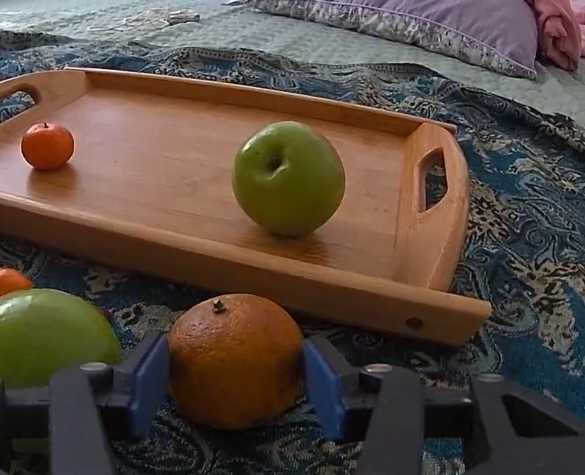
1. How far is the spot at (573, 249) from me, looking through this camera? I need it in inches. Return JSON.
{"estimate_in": 11.3}
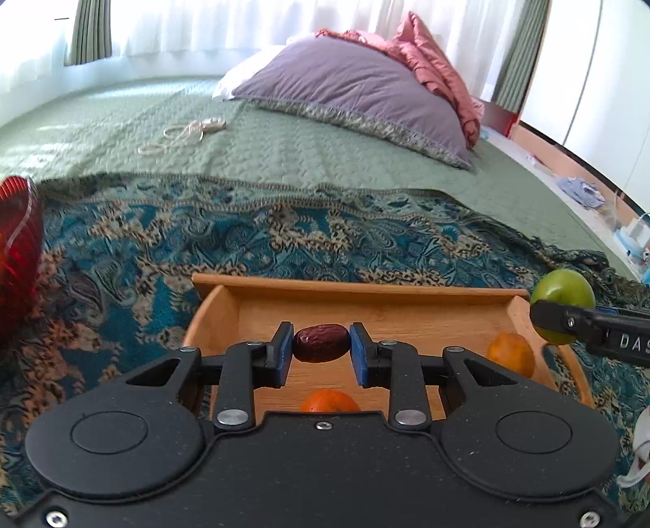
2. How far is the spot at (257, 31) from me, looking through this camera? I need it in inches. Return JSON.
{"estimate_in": 42.9}
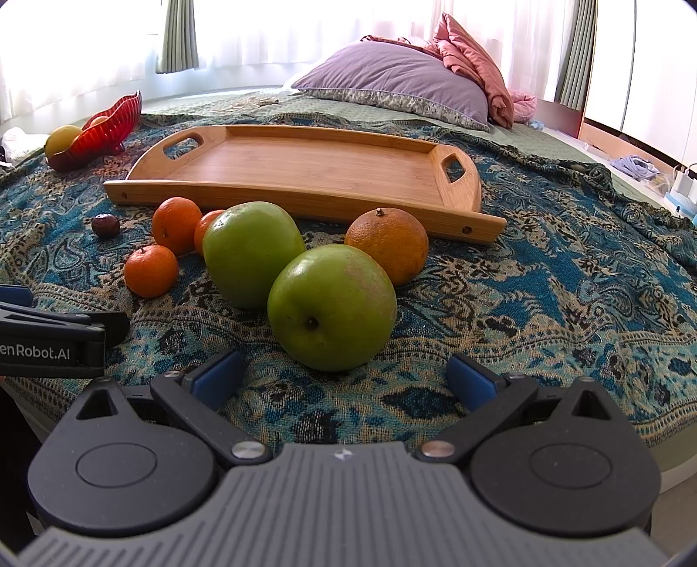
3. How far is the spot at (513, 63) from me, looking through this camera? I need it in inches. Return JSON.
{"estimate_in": 49.1}
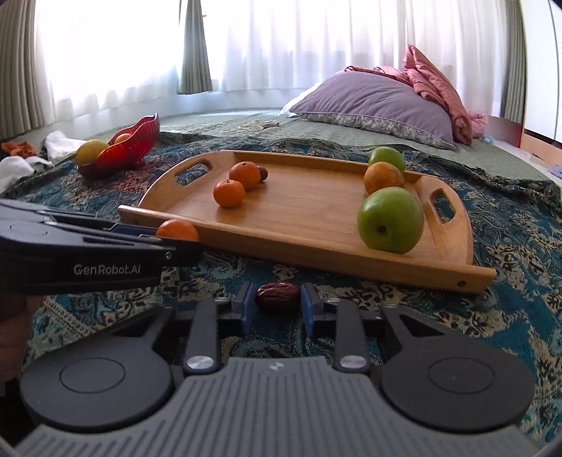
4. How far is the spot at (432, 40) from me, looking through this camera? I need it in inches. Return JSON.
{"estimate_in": 43.6}
